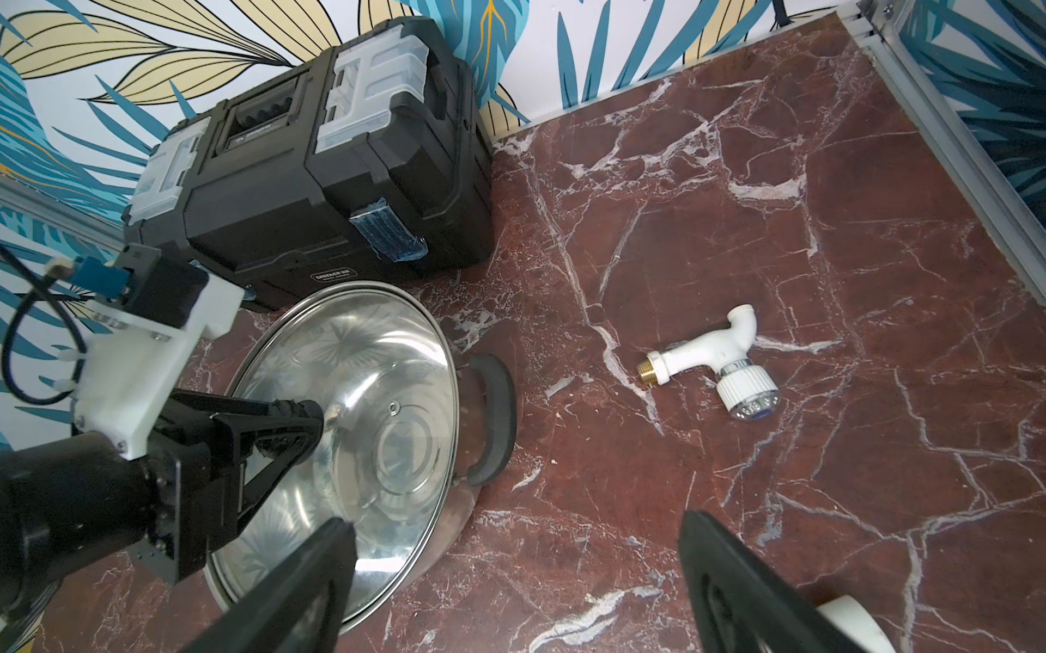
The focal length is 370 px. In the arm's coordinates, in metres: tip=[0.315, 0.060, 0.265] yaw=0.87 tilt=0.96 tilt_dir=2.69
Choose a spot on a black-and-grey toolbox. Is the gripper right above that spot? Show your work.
Black-and-grey toolbox: pixel (316, 170)
Spot straight below the gripper: (615, 517)
Gap right in the image ≈ -0.218 m
Gap up in the image ≈ 0.263 m
Image right, in the arm's axes = (cos(yaw), sin(yaw)) = (cos(0.87), sin(0.87)) = (0.645, 0.764)
Image up, in the arm's axes = (-sin(yaw), cos(yaw)) = (-0.764, 0.645)
Move = gap right × image right + gap up × image up = -0.218 × (0.645, 0.764) + 0.263 × (-0.764, 0.645) = (-0.342, 0.003) m
Goal = tip + move = (0.315, 0.060) + (-0.342, 0.003) = (-0.027, 0.063) m
Length of the move = √((-0.342)² + 0.003²) = 0.342 m
Lined up (within 0.02 m)? 0.342 ≥ 0.02, so no
